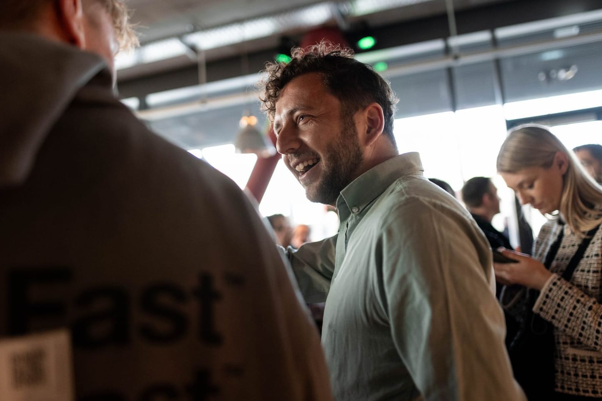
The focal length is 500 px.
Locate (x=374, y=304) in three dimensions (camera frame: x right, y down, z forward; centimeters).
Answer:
(16, 22, 106)

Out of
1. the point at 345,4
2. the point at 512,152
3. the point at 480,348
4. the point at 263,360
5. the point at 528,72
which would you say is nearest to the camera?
the point at 263,360

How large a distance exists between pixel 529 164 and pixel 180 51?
503cm

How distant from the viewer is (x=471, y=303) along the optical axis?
94 cm

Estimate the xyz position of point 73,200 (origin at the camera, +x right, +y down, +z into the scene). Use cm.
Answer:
(-20, 0, 44)

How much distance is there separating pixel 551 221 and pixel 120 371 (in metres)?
2.14

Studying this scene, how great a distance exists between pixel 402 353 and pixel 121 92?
25.3ft

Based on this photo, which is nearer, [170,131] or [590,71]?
[590,71]

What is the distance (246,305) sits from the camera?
521 mm

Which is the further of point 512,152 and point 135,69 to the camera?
point 135,69

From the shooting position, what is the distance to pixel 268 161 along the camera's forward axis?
2.16 m

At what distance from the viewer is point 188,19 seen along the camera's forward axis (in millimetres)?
5884

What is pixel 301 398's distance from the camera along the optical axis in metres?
0.54

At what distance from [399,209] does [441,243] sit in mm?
120

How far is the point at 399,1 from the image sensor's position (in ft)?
16.9

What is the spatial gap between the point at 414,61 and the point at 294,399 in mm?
6629

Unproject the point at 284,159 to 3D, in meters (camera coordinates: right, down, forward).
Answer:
(-0.05, -0.13, 1.59)

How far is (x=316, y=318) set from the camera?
3.30 meters

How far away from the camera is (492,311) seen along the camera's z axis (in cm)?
97

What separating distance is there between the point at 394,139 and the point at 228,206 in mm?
1112

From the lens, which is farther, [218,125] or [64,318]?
[218,125]

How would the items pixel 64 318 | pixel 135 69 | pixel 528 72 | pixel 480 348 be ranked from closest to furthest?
pixel 64 318
pixel 480 348
pixel 528 72
pixel 135 69

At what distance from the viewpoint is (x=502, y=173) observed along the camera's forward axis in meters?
2.18
